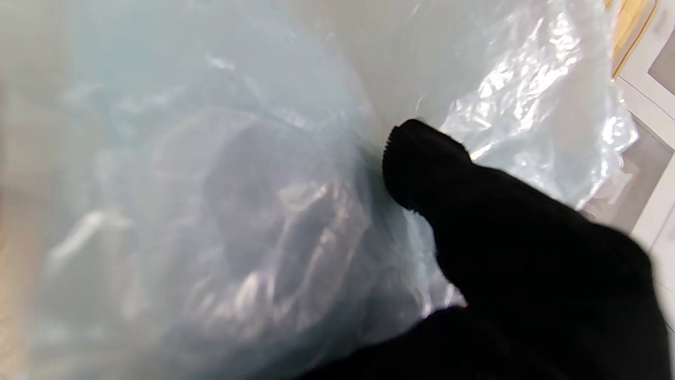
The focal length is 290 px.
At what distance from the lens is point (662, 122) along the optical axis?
50.9 centimetres

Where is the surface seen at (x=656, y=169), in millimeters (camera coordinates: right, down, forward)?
(568, -35, 500)

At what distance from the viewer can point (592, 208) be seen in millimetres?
475

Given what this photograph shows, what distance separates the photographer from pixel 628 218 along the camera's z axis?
0.48 m

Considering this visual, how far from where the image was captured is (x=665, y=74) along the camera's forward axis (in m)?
0.52

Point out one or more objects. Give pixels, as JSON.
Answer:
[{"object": "film", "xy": [210, 211]}]

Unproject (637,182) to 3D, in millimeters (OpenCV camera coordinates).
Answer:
(524, -11, 493)

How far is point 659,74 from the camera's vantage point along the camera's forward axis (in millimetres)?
519

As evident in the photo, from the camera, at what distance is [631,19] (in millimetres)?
528

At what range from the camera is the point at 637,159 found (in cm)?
49.8

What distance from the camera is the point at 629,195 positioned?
19.23 inches
